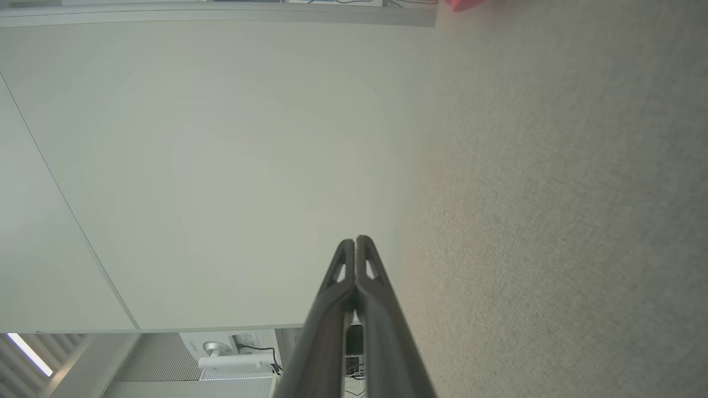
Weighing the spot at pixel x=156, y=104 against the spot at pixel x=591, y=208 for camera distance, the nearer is the spot at pixel x=591, y=208.
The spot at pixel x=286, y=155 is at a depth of 68.7 cm.
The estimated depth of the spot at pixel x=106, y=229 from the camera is 72.1 cm.
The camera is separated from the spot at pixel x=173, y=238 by 76.3 cm.
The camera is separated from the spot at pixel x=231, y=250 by 80.3 cm.
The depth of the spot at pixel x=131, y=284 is 80.9 cm.
